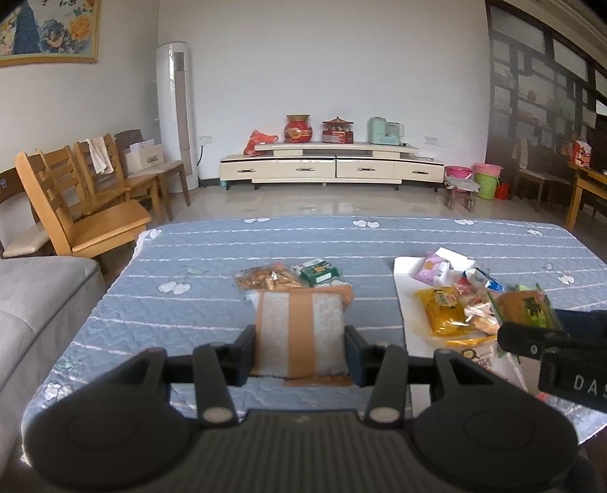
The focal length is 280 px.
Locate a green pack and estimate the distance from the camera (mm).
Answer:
[319,272], 454 mm

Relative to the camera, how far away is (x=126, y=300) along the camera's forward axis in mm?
425

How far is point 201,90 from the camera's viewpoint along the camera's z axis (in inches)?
92.26

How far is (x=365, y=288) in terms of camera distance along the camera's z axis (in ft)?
1.471

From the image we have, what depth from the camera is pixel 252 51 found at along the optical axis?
2150 millimetres

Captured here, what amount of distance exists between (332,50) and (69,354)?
9.696 feet

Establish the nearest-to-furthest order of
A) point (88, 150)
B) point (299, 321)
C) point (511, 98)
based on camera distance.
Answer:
point (299, 321), point (88, 150), point (511, 98)

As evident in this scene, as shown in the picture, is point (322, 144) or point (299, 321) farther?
point (322, 144)

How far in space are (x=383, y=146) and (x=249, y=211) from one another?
1.421 m

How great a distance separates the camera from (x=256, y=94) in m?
2.387

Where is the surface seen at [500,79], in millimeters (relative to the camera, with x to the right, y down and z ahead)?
(2244, -2137, 2081)

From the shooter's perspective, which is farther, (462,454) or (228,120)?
(228,120)

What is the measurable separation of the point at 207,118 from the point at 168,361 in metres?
3.007

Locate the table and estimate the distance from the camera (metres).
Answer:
(190,303), 0.421 metres

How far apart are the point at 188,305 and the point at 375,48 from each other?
2.922 metres

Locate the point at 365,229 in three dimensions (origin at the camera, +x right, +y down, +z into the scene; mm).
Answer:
(147, -90, 640)

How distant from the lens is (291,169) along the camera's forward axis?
2537 mm

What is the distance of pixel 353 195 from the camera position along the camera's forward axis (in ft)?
8.179

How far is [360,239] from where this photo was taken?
23.42 inches
